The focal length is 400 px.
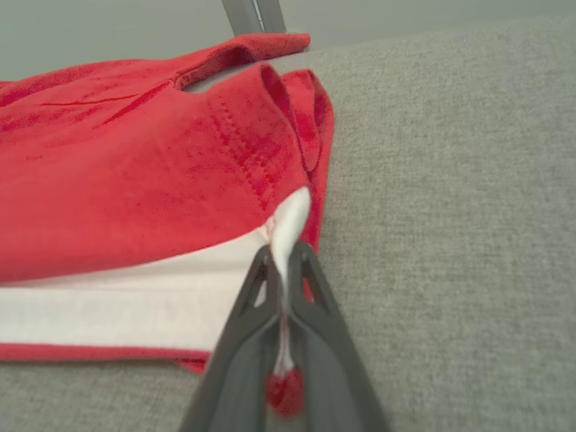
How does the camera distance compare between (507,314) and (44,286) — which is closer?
(507,314)

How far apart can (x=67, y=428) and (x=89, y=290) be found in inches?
1.61

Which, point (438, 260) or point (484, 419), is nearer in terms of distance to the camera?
point (484, 419)

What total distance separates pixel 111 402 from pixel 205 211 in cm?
6.2

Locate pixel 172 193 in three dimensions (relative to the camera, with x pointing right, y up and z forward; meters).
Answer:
(-0.039, 0.008, 0.134)

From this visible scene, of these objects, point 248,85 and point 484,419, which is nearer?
point 484,419

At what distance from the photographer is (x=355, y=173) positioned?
0.139m

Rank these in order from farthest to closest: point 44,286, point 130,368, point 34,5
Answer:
point 34,5, point 44,286, point 130,368

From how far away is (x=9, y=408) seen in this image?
10.6 centimetres

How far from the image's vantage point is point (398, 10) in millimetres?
499

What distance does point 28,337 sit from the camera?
11.7 centimetres

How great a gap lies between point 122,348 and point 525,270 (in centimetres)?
10.8

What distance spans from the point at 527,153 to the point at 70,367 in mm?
154

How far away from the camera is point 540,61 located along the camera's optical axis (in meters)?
0.165

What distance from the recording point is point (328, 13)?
0.515 meters

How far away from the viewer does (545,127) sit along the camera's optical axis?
135 millimetres

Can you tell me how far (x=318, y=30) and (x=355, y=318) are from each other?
20.20 inches

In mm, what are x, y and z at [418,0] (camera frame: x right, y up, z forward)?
(157, 259, 485)

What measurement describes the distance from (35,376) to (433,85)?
178 mm

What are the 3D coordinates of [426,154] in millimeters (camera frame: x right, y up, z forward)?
(47, 21, 138)

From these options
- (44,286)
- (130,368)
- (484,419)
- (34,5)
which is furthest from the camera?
(34,5)

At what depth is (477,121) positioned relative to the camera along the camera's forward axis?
145 mm

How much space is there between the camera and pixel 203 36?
553mm
